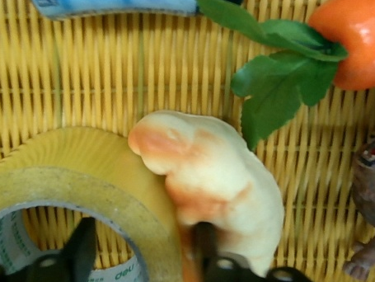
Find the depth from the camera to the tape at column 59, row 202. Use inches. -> 4.9in.
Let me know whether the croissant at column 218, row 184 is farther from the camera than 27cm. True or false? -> False.
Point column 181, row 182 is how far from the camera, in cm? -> 14.4cm.
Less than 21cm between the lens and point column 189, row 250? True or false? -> True.
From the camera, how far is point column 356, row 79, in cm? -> 12.9cm.
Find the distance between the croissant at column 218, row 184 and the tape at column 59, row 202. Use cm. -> 6.6cm.
